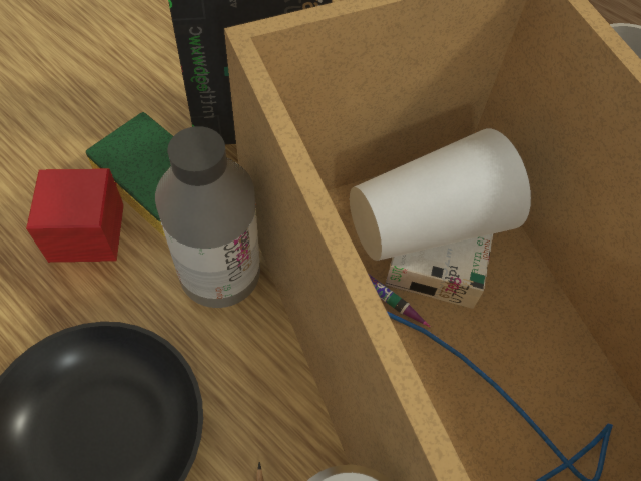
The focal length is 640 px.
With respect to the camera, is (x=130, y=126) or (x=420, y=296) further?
(x=130, y=126)

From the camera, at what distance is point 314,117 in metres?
0.412

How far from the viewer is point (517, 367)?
427mm

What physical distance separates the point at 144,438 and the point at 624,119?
333 millimetres

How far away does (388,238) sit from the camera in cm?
38.4

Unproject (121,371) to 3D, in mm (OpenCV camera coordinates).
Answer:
(-127, 84, 410)

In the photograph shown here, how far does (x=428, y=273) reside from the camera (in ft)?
1.398

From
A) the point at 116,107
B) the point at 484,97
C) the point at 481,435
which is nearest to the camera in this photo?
the point at 481,435

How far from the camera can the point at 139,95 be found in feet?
1.759

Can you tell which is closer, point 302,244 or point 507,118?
point 302,244

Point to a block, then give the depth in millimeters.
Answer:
(76, 215), 419 millimeters

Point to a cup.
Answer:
(443, 197)

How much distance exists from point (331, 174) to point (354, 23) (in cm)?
13.9

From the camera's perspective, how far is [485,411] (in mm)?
411

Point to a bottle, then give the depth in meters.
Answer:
(209, 219), 0.355 meters

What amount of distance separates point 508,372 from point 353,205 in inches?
5.94

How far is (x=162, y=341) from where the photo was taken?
40.1cm

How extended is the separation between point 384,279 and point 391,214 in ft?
0.282

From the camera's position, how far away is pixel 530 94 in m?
0.423

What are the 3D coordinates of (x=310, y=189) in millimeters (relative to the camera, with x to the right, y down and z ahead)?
(-4, -23, 289)
